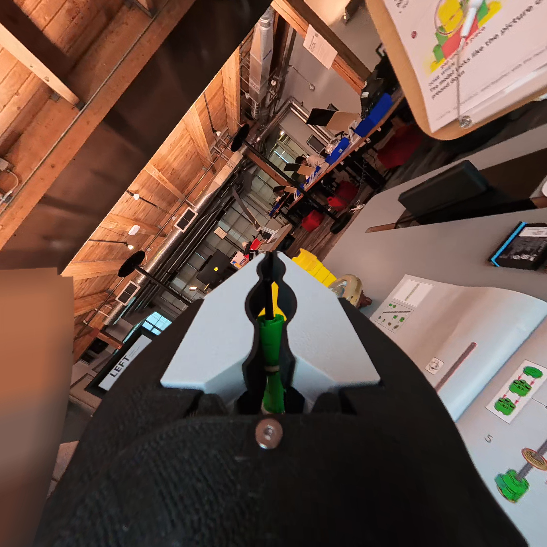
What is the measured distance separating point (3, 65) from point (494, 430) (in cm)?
355.6

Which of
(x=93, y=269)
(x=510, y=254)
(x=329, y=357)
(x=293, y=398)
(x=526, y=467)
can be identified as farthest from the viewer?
(x=93, y=269)

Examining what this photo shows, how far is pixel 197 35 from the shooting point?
2.529 metres

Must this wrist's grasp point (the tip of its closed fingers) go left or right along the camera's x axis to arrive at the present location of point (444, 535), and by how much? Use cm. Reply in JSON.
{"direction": "right", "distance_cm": 3.0}

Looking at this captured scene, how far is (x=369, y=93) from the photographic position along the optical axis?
1767 millimetres

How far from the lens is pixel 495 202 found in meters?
0.330

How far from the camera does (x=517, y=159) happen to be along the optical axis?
34.7 centimetres

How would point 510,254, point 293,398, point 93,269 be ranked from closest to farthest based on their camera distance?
1. point 293,398
2. point 510,254
3. point 93,269

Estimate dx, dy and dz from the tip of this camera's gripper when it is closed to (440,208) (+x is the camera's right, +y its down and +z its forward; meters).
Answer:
(0.308, -0.106, 0.270)

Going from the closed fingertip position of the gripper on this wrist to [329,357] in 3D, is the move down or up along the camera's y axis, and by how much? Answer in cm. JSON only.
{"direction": "down", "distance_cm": 3.9}

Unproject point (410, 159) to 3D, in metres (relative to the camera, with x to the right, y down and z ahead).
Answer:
(1.695, -1.412, 2.848)

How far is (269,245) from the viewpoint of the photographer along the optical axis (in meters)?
2.057

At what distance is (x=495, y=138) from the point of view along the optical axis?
1683 mm

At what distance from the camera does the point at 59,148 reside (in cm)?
245.9

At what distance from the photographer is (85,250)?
4722 mm

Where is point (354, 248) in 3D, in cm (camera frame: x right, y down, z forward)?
(22.9, -6.9, 64.7)

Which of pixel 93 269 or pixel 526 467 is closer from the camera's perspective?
pixel 526 467

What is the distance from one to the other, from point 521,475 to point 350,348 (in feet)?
0.654

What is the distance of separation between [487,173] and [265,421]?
527mm

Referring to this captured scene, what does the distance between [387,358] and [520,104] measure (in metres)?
0.297

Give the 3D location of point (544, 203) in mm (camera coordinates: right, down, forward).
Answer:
(327, -84, 277)

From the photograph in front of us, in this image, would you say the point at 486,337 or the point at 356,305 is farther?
the point at 356,305

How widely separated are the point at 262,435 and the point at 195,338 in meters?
0.038

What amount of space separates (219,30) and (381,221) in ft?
10.962

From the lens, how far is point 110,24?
7.872 ft

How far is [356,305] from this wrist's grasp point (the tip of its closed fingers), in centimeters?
29.5

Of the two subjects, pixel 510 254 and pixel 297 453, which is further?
pixel 510 254
